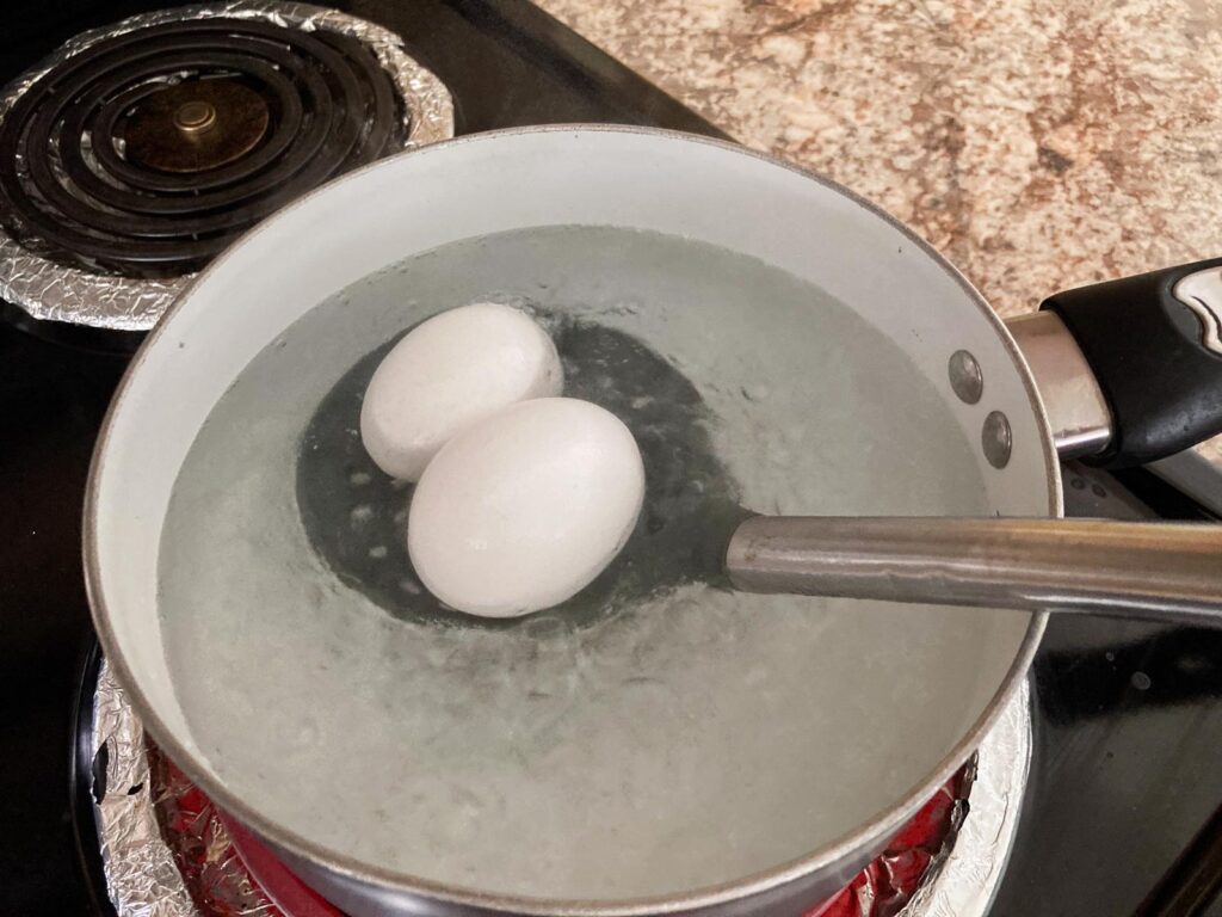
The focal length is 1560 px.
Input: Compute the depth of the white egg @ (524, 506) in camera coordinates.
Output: 32.2 cm.
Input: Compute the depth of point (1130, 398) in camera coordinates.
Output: 32.7 cm.
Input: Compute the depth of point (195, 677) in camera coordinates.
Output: 31.9 cm.
